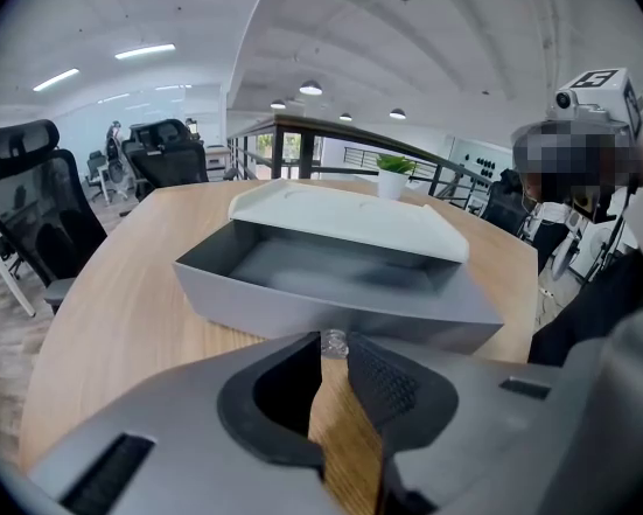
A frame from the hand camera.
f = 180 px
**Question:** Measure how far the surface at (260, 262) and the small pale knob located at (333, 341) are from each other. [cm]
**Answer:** About 13.4cm.

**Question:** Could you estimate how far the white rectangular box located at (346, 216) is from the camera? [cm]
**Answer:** About 19.6cm.

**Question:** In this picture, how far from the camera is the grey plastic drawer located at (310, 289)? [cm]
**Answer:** About 18.2cm.

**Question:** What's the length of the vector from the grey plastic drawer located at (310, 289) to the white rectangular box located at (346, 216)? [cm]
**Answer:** About 9.0cm.

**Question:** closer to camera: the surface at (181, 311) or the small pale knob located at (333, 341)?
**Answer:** The small pale knob located at (333, 341).

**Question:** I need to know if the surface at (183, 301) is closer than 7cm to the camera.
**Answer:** No.

